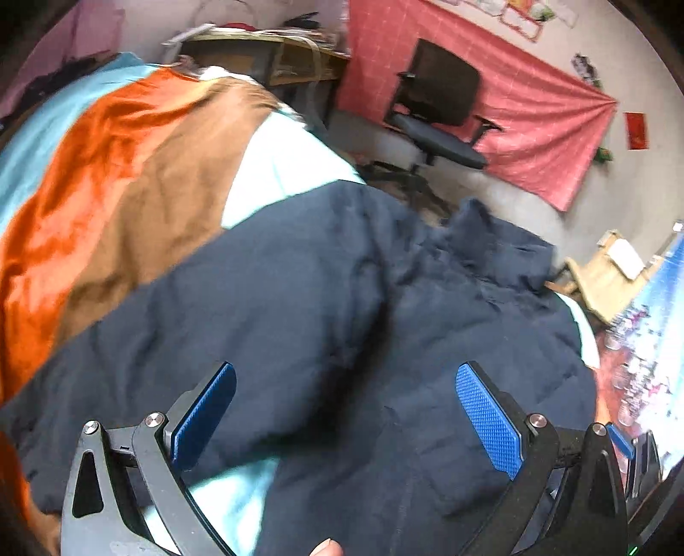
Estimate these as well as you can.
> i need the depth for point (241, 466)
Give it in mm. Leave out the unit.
142
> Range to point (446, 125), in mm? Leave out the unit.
1229
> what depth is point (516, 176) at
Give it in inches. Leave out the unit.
55
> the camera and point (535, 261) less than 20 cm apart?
no
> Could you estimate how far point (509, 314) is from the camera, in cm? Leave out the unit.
32
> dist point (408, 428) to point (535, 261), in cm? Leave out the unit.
34
